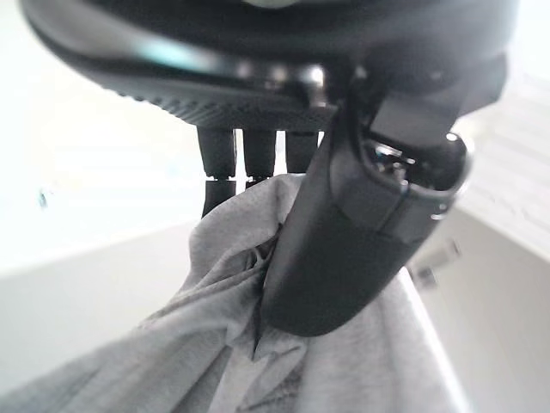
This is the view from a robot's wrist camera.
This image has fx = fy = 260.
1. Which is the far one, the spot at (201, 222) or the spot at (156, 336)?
Given the spot at (201, 222) and the spot at (156, 336), the farther one from the lens is the spot at (201, 222).
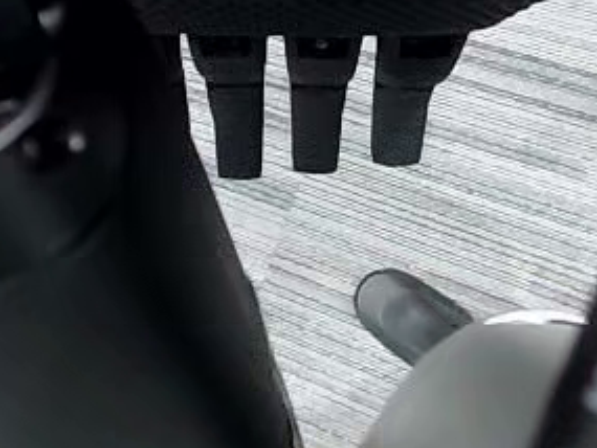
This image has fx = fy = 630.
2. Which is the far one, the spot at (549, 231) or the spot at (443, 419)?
Given the spot at (549, 231) and the spot at (443, 419), the farther one from the lens is the spot at (549, 231).
